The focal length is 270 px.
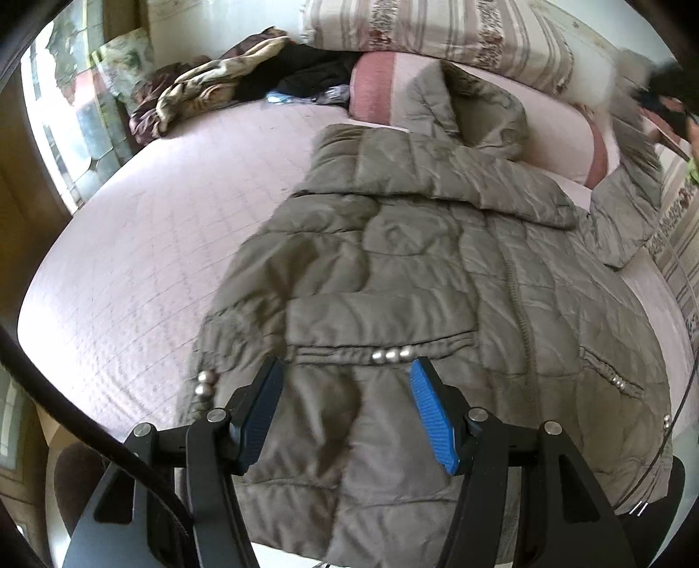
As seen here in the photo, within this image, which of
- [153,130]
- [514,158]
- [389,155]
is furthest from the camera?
[153,130]

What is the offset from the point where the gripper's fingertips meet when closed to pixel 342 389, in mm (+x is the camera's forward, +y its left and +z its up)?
(33, 3, -27)

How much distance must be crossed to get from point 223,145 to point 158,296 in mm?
378

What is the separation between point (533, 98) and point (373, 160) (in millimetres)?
592

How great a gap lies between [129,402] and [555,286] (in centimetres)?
43.9

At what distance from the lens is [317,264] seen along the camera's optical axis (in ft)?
0.716

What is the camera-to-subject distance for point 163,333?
0.669 feet

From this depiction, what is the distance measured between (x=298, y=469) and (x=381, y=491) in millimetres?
51

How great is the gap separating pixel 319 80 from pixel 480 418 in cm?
80.2

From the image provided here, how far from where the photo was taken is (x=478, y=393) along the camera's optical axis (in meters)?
0.157

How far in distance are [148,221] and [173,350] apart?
0.232 metres

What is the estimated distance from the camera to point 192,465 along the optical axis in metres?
0.047

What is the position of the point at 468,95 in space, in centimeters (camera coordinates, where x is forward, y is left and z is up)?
(43.5, -27.1, 43.8)

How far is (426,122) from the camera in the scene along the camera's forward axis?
38.4 centimetres

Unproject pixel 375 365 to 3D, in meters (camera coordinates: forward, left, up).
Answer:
(0.175, -0.019, -0.049)

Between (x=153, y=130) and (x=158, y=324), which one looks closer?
(x=158, y=324)

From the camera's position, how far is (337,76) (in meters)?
0.565

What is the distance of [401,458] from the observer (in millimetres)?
135

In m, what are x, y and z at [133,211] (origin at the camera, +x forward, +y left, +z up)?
(0.323, 0.350, 0.132)

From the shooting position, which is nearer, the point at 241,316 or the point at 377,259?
the point at 241,316

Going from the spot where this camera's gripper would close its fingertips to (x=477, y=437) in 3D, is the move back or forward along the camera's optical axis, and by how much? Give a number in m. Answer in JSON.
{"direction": "back", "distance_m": 0.070}

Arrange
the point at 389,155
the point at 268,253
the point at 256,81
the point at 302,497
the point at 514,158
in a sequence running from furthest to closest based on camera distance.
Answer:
the point at 256,81 > the point at 514,158 > the point at 389,155 > the point at 268,253 > the point at 302,497

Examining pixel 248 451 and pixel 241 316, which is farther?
pixel 241 316

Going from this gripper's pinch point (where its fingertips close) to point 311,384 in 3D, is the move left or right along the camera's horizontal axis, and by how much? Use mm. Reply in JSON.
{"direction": "left", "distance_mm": 23}

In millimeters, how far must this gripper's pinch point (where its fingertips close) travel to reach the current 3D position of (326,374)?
44

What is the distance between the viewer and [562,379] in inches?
6.33

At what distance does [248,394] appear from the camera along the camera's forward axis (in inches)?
3.15
